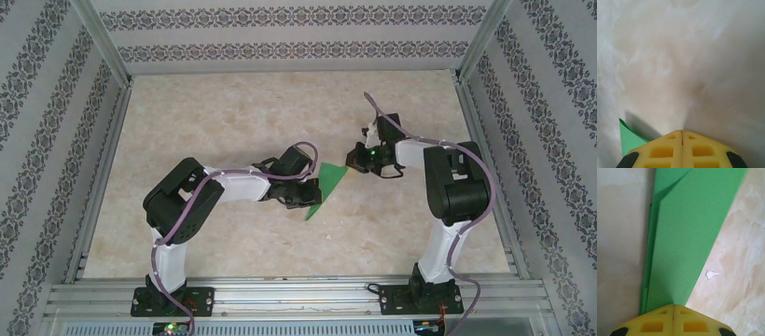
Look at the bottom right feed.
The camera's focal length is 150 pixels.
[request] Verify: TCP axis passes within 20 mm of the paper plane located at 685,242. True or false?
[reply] false
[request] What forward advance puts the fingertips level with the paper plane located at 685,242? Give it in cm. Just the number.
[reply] 0.9
